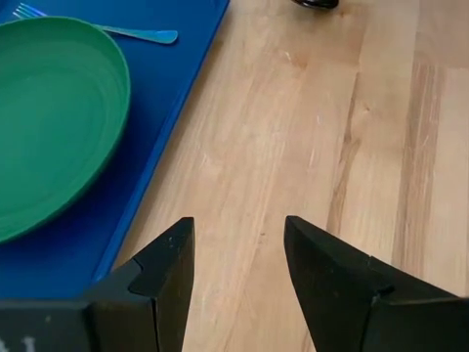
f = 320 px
Input: lateral offset of the tray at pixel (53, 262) from the end effector's fingertips. I need it in centimetres.
Output: Left by 14.2 centimetres.
Input: Operator question: is the plate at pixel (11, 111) on the right of the gripper?
Output: No.
Input: How far would my fingertips travel in a straight line to get to the slim iridescent utensil (centimetres)?
Output: 31.7 centimetres.
Input: tcp to the plate along the approach axis, how far
I need it in centimetres.
Output: 24.2 centimetres.
Input: Is the gripper going to be short of the tray even after moving 6.3 centimetres in the direction it points?
Output: Yes.
Input: Find how much the plate is above or below the end effector axis, per the wrist camera. I need it in centimetres.
Output: Up by 0.9 centimetres.
